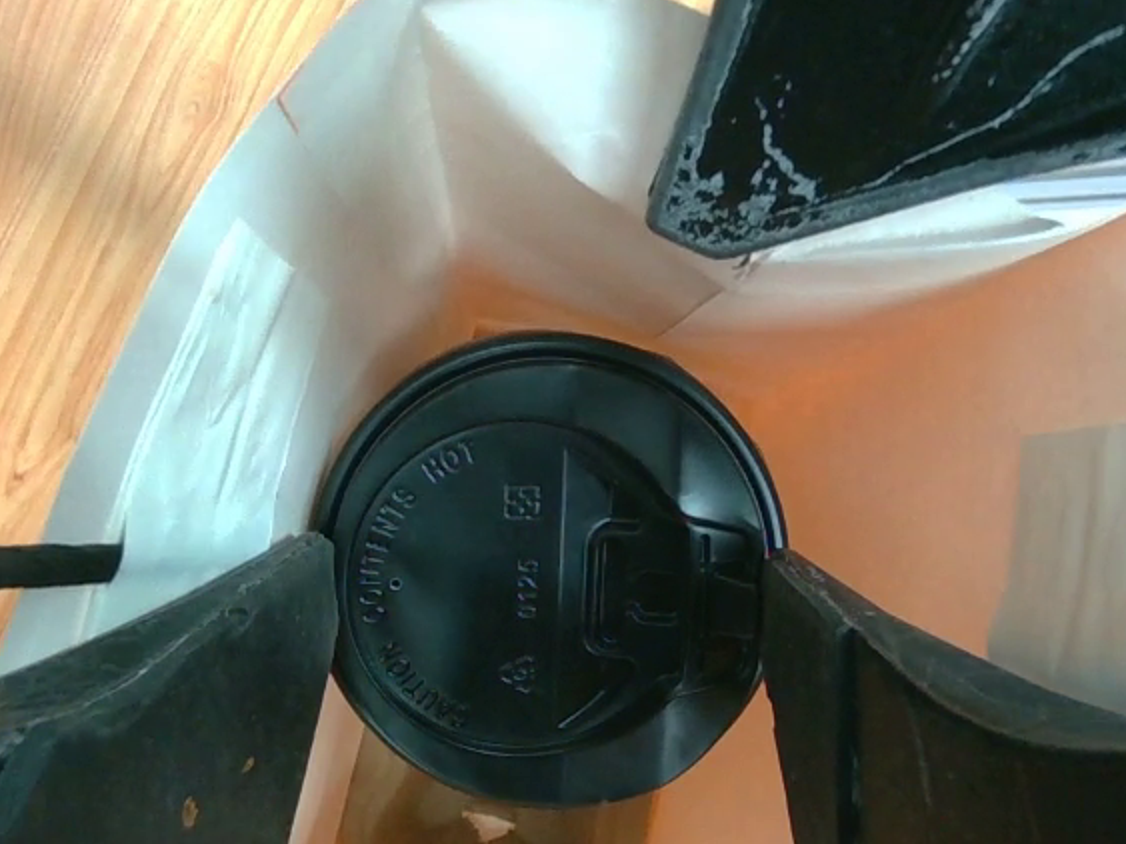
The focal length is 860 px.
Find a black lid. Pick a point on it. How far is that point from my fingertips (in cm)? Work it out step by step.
Where the fingertips would meet: pixel (545, 563), depth ≈ 14.9 cm
Black lid: pixel (549, 519), depth ≈ 14.8 cm
Ahead = object depth − fingertip depth = 14.8 − 14.9 = -0.1 cm
Right of the fingertips ≈ 0.1 cm
Down from the fingertips ≈ -0.8 cm
Distance = √(ahead² + right² + down²) = √((-0.1)² + 0.1² + (-0.8)²) = 0.8 cm
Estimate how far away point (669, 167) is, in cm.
10.7
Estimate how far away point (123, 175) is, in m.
0.247
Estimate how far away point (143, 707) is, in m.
0.084
